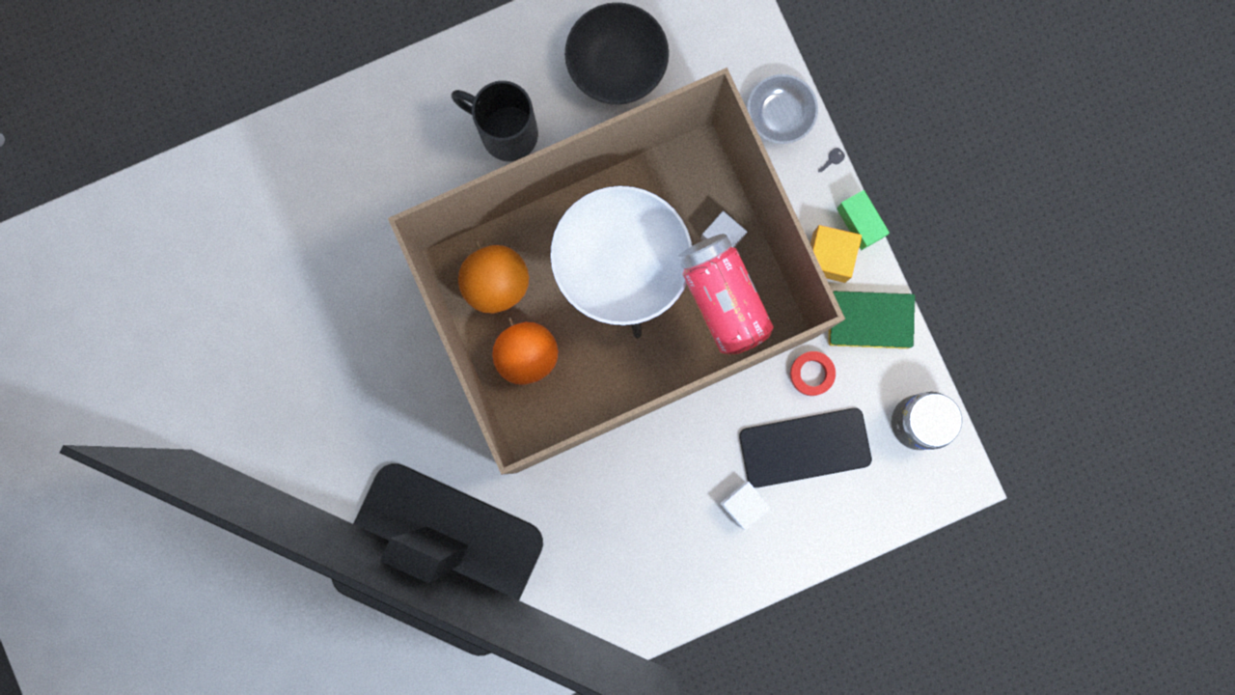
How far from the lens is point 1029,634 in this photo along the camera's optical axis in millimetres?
2497

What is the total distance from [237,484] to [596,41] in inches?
27.09

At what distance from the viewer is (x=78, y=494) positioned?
1.700 meters

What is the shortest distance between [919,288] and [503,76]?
1084 millimetres

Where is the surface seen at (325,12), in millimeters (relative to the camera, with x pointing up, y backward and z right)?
(618, -2593, -538)

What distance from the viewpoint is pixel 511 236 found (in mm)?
1723

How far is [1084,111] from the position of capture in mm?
2575

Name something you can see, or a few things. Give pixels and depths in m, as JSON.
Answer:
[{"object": "block", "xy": [836, 252], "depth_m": 1.670}, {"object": "bowl", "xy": [617, 53], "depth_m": 1.740}]

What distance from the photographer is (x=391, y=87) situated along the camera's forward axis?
68.55 inches

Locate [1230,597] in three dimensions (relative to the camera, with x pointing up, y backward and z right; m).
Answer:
(-0.444, -2.502, 1.091)

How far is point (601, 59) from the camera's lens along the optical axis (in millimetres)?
1740

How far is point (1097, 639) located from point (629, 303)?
135.9cm

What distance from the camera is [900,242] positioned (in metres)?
2.556

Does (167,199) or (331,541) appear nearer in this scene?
(331,541)

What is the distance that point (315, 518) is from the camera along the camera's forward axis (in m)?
1.522

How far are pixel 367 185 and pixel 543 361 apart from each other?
1.055 ft

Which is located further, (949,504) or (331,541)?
(949,504)

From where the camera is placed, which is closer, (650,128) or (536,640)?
(536,640)
